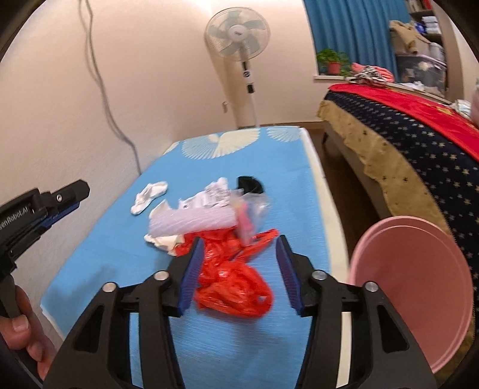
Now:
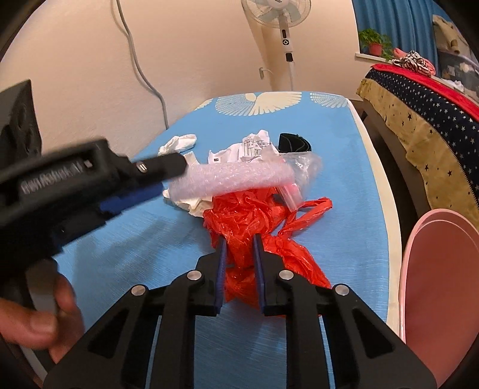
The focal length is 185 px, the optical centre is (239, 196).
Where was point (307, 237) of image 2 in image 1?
[259, 261]
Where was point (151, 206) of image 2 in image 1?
[134, 248]
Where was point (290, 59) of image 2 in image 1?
[251, 90]
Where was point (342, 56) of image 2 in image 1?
[301, 80]
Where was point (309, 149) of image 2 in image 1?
[261, 190]
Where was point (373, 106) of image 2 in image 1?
[332, 126]
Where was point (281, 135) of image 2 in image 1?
[239, 178]
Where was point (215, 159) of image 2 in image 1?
[185, 206]
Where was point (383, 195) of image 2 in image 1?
[327, 218]
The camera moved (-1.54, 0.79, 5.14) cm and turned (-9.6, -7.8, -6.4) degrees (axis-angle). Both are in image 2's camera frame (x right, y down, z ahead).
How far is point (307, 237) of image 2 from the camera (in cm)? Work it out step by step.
Match in image 1: (259, 261)
Lens distortion: too large to triangulate
Depth: about 15.5 cm
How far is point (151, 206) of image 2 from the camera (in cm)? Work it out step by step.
Match in image 1: (134, 248)
Lens distortion: too large to triangulate
Depth: about 23.8 cm
